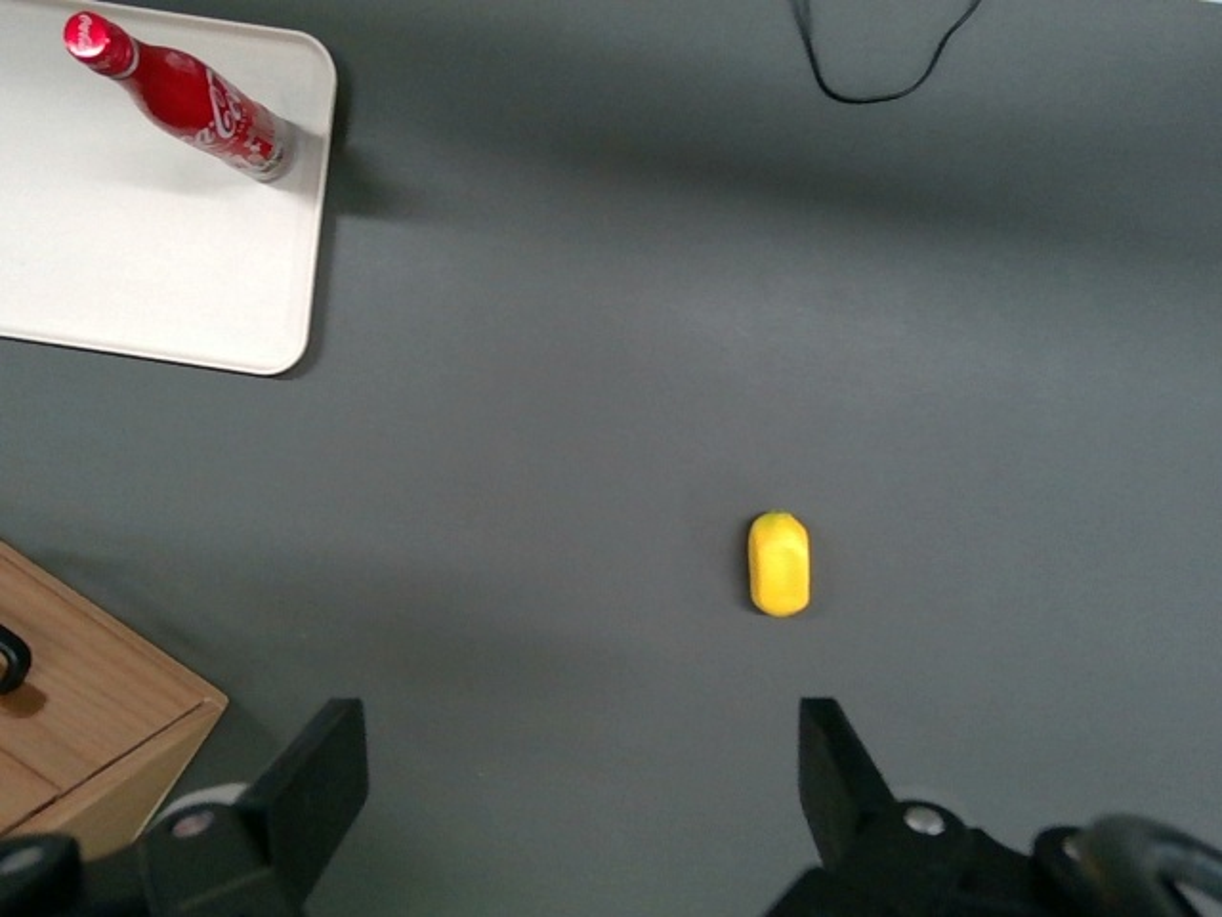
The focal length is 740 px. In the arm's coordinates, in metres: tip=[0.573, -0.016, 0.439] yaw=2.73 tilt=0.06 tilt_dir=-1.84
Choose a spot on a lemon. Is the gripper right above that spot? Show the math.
Lemon: at (779, 562)
Going straight down, the gripper lands at: (616, 485)
Gap right in the image ≈ 0.121 m
Gap up in the image ≈ -0.055 m
Image right, in the arm's axes = (cos(yaw), sin(yaw)) = (cos(2.73), sin(2.73)) = (-0.916, 0.400)
Image up, in the arm's axes = (-sin(yaw), cos(yaw)) = (-0.400, -0.916)
Move = gap right × image right + gap up × image up = 0.121 × (-0.916, 0.400) + (-0.055) × (-0.400, -0.916) = (-0.089, 0.099) m
Goal = tip + move = (0.573, -0.016) + (-0.089, 0.099) = (0.484, 0.083) m
Length of the move = √((-0.089)² + 0.099²) = 0.133 m
Lined up (within 0.02 m)? 0.133 ≥ 0.02, so no
